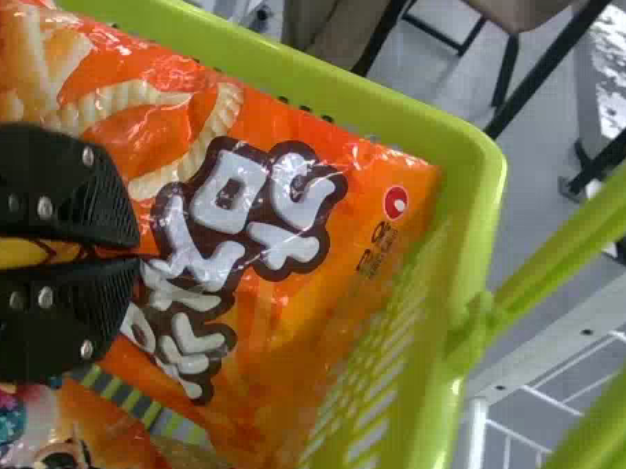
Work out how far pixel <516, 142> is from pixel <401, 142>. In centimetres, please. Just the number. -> 189.6
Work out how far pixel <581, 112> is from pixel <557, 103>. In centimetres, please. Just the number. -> 12.8
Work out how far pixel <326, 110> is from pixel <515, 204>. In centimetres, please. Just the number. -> 161.2
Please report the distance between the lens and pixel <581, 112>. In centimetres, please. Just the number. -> 237.3
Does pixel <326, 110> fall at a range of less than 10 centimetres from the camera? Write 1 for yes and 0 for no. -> 0
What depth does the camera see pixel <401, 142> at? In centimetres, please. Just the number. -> 29.7
